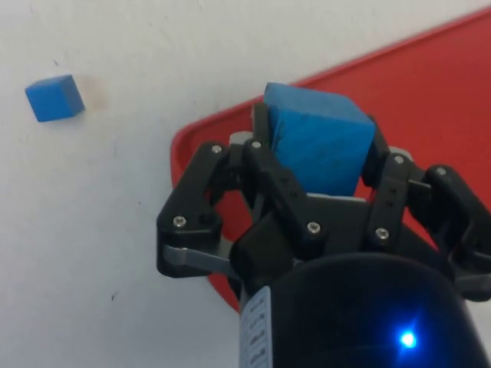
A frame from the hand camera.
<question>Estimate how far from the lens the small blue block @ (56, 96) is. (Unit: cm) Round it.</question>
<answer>Estimated at 37 centimeters.</answer>
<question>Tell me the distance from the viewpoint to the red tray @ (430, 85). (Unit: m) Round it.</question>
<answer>It's roughly 0.39 meters from the lens.</answer>
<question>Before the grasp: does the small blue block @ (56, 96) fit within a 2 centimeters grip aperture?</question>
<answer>no</answer>
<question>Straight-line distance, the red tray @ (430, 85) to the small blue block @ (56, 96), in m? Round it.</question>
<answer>About 0.30 meters apart.</answer>
